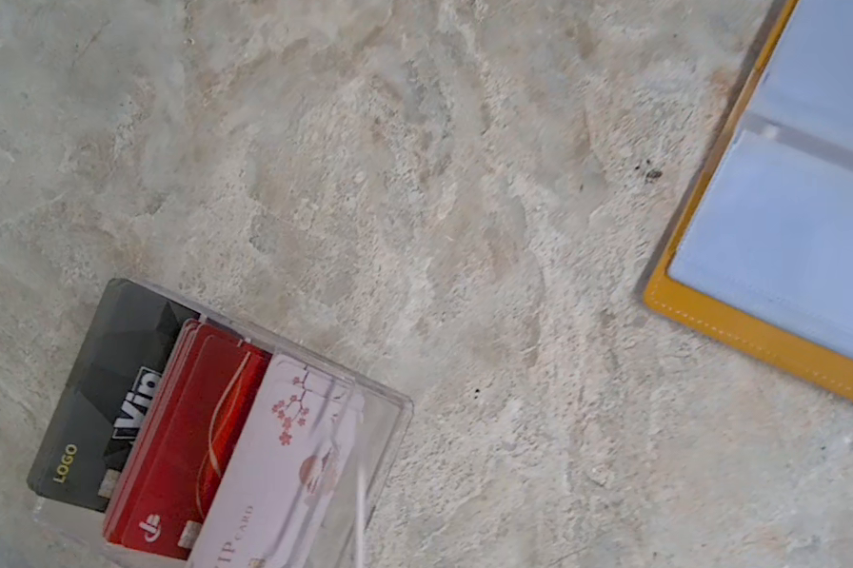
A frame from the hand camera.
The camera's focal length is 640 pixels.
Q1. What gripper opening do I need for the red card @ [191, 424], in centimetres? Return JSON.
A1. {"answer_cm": 3.6}

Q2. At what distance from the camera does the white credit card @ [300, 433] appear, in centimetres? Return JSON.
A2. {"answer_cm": 26.5}

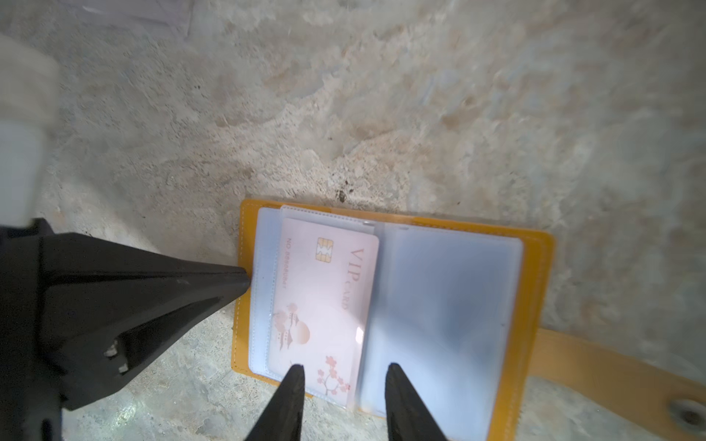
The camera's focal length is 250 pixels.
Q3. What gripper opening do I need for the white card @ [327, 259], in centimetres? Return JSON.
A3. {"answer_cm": 5.4}

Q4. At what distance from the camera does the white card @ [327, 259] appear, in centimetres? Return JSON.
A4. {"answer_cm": 13.3}

